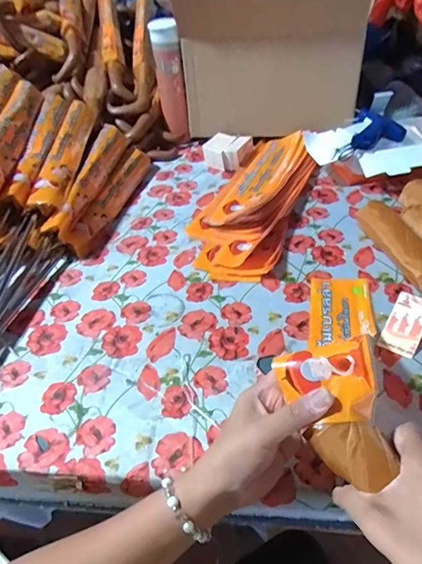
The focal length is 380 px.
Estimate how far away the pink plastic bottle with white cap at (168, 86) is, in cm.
78.9
